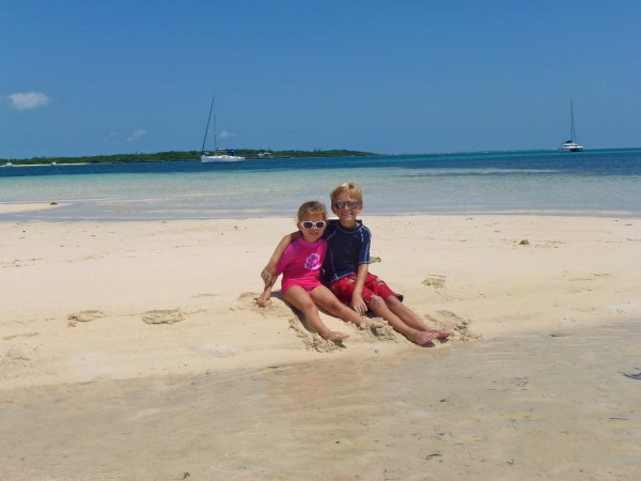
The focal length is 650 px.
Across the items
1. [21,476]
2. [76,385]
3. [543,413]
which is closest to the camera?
[21,476]

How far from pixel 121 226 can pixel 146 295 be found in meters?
6.92

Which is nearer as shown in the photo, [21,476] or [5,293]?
[21,476]

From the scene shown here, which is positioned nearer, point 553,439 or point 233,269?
point 553,439

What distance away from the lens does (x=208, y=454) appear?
9.79 feet

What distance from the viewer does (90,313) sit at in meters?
4.82

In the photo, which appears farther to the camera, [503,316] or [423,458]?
[503,316]

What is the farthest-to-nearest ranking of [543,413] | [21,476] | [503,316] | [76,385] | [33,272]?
[33,272]
[503,316]
[76,385]
[543,413]
[21,476]

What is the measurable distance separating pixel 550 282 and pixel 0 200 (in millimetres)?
19787

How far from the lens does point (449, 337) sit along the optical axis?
478cm

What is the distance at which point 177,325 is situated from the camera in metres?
4.76

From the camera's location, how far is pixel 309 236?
4969 mm

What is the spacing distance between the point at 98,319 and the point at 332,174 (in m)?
34.0

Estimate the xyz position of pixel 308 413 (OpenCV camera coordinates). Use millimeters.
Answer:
(-65, 914, 3449)

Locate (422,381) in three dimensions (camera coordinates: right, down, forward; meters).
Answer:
(0.61, 0.84, 3.91)

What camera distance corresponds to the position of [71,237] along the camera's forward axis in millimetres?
9906

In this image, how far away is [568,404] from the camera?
3.46 m

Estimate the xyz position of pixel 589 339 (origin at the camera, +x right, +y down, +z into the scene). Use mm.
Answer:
(1924, 708, 4664)

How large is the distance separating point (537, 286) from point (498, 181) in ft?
66.0

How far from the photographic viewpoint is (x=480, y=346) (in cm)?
462

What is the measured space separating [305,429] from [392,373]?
99 cm

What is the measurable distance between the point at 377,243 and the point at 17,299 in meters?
4.46

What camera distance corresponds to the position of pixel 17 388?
3914 mm
